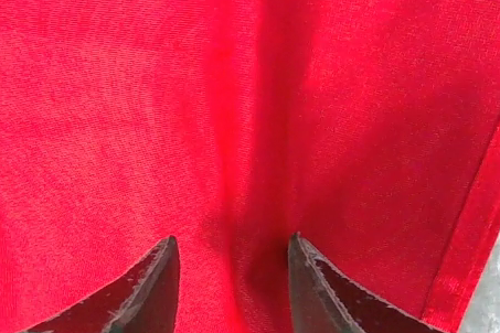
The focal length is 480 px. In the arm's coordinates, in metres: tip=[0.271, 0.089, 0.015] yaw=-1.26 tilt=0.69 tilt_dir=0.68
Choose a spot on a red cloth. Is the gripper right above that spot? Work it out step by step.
Red cloth: at (63, 94)
Going straight down, the gripper lands at: (239, 240)
Error right in the picture ≈ -0.062 m
Error up in the picture ≈ 0.046 m
Picture right, in the arm's axes = (cos(yaw), sin(yaw)) = (cos(-1.26), sin(-1.26)) = (0.306, -0.952)
Picture up, in the arm's axes = (-sin(yaw), cos(yaw)) = (0.952, 0.306)
Move = error right * picture right + error up * picture up = -0.062 * (0.306, -0.952) + 0.046 * (0.952, 0.306) = (0.025, 0.073) m
New position = tip + move = (0.271, 0.089) + (0.025, 0.073) = (0.296, 0.162) m
Length of the move = sqrt(0.025^2 + 0.073^2) = 0.077 m
Lined up (within 0.02 m)? 0.077 >= 0.02, so no
